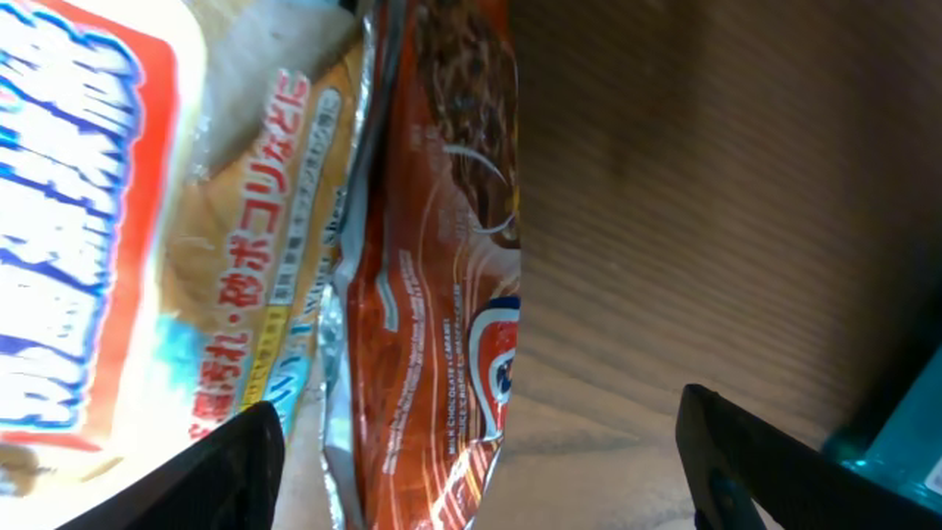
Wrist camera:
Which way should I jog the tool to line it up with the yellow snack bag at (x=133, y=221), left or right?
Relative to the gripper, the yellow snack bag at (x=133, y=221) is on the left.
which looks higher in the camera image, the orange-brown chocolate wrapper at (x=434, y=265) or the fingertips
The orange-brown chocolate wrapper at (x=434, y=265) is higher in the camera image.
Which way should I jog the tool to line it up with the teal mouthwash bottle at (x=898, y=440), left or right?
Relative to the gripper, the teal mouthwash bottle at (x=898, y=440) is on the right.
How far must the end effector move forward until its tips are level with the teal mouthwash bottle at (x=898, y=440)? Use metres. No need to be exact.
The teal mouthwash bottle at (x=898, y=440) lies ahead of the gripper tips, along the gripper axis, by 0.07 m.
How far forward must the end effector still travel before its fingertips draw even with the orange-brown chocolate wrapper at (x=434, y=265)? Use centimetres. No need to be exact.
The along-axis distance from the fingertips to the orange-brown chocolate wrapper at (x=434, y=265) works out to 2 cm.
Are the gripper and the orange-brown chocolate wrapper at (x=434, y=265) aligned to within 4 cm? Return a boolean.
True
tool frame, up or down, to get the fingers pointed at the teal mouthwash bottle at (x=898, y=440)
In the gripper's frame, the vertical direction toward the teal mouthwash bottle at (x=898, y=440) is down.
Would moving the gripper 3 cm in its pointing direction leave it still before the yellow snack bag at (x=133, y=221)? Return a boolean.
False
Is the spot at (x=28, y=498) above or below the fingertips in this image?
The spot at (x=28, y=498) appears below the fingertips in the image.
